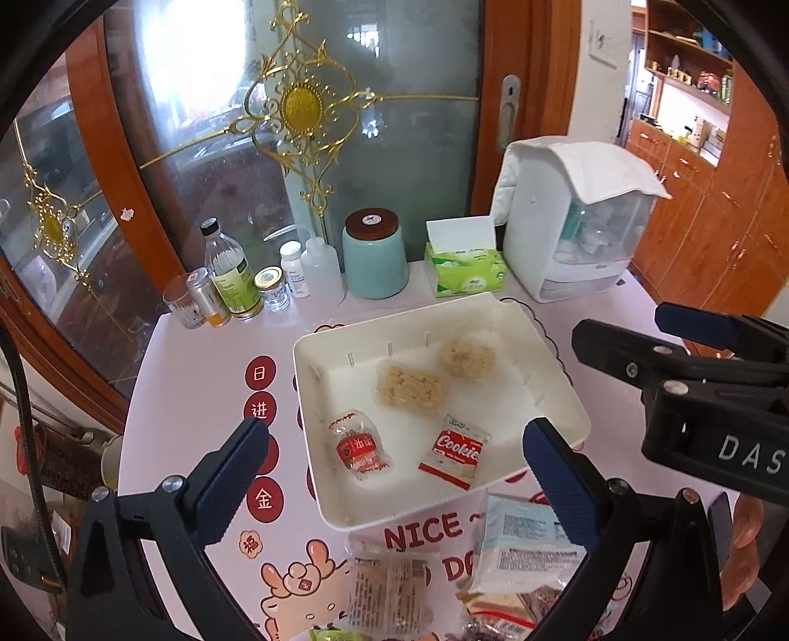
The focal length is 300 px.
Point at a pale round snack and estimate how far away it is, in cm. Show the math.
Position in the image: (467, 359)
Edge pixels: (439, 352), (492, 367)
Size in pixels = √((492 - 439)² + (367 - 352)²) = 55 px
Real size ≈ 7.9 cm
Depth = focal length · real size / size in pixels = 300 · 7.9 / 55 = 43.1 cm
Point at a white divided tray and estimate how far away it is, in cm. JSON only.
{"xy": [527, 386], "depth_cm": 40.6}
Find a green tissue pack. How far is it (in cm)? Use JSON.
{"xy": [464, 263], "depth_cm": 49.0}
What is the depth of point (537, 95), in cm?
35.6
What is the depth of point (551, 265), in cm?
42.6
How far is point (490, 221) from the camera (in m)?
0.493
